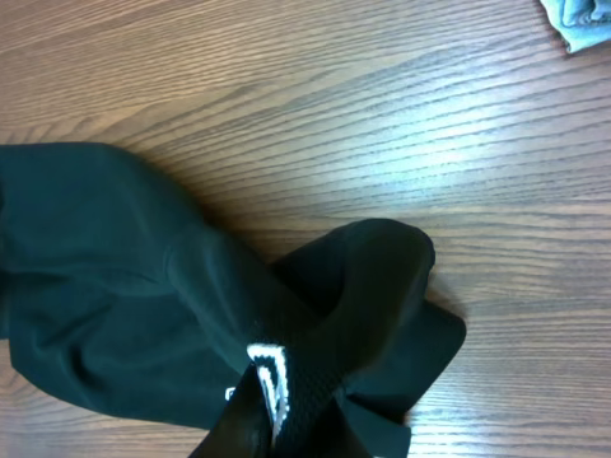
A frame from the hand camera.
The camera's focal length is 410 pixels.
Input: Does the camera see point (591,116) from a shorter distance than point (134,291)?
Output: yes
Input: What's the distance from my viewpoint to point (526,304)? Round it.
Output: 0.31 metres
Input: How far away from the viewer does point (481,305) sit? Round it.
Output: 0.32 metres
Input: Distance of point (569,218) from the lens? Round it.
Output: 0.30 metres
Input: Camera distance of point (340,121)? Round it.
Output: 0.34 metres
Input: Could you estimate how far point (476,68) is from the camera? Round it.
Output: 0.31 metres
